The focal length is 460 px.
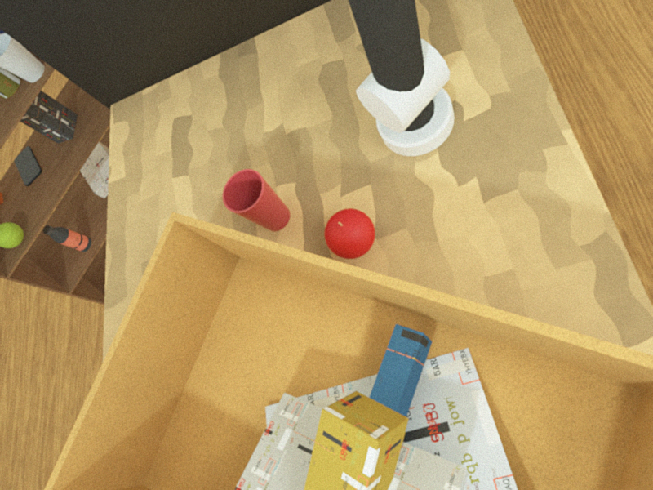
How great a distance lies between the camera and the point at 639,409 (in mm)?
500

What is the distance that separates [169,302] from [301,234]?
8.92 inches

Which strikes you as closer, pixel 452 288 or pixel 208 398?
pixel 452 288

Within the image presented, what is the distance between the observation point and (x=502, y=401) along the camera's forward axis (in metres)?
0.564

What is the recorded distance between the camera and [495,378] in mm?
574

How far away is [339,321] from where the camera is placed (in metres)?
0.675

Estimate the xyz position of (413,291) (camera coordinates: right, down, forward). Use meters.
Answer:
(0.089, 0.047, 0.477)

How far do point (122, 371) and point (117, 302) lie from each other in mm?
268

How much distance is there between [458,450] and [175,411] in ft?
1.423

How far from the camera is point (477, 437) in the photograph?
0.543 metres

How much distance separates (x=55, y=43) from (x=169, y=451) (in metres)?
0.771

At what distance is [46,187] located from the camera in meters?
1.431

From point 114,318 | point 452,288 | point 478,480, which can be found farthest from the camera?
point 114,318

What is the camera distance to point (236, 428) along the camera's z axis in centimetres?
68.2

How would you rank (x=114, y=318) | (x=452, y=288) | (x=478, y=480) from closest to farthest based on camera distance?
1. (x=478, y=480)
2. (x=452, y=288)
3. (x=114, y=318)

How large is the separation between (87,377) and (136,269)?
1398mm

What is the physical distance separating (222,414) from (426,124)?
20.87 inches

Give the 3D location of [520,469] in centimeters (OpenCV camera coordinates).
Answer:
(22.3, 25.9, 53.5)

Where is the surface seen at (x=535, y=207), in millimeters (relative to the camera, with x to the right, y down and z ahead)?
(281, -50, 626)

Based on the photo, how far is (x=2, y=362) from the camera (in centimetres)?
220.1

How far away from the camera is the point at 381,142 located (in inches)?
29.50

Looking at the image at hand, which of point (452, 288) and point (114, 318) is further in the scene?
point (114, 318)

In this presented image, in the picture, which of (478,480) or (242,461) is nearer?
(478,480)
